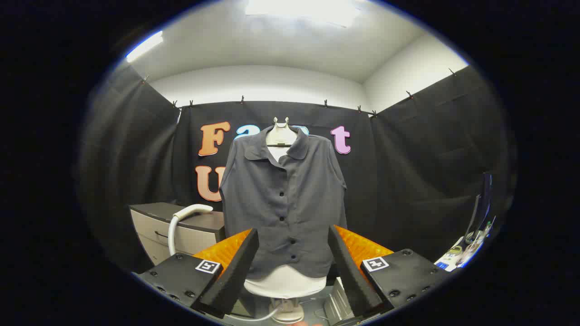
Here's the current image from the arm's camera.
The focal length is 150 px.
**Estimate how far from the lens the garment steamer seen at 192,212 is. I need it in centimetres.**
55

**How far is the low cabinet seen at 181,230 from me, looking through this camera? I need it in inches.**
15

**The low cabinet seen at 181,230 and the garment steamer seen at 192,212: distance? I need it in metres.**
0.17

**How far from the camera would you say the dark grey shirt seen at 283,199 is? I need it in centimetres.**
49

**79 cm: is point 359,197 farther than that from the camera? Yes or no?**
Yes.

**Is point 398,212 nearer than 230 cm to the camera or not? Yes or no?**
Yes.

